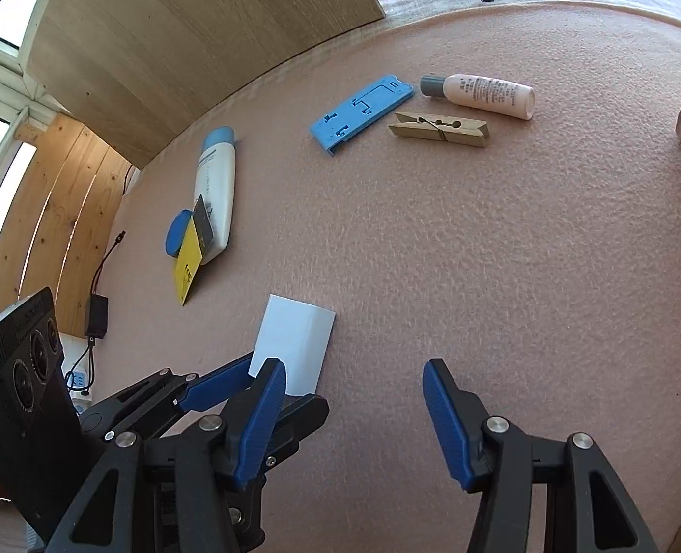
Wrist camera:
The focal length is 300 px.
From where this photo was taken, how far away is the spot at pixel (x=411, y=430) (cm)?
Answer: Roughly 12.4 centimetres.
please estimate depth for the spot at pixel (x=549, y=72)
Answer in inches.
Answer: Roughly 5.1 inches.
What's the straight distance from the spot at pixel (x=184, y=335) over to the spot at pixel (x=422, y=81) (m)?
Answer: Roughly 0.272 metres.
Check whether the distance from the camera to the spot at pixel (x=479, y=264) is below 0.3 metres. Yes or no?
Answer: Yes.
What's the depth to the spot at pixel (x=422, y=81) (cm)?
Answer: Roughly 16.0 centimetres.
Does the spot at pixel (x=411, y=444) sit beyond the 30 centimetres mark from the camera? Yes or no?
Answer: No.
